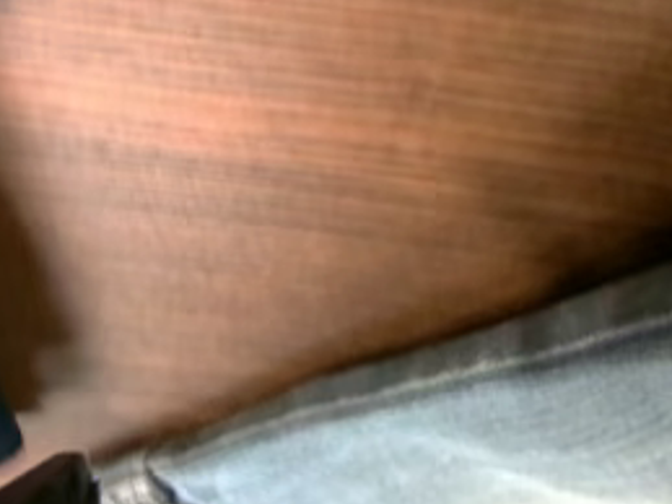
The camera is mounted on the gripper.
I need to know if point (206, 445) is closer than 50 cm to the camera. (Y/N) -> Y.
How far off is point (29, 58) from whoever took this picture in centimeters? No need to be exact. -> Approx. 16 cm.
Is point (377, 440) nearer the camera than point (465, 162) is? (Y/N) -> N.
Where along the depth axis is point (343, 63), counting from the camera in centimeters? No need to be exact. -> Approx. 15 cm.
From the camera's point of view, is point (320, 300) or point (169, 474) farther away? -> Point (169, 474).
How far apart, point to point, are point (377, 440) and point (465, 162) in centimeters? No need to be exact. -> Approx. 9 cm.
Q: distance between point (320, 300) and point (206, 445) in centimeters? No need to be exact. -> Approx. 6 cm.
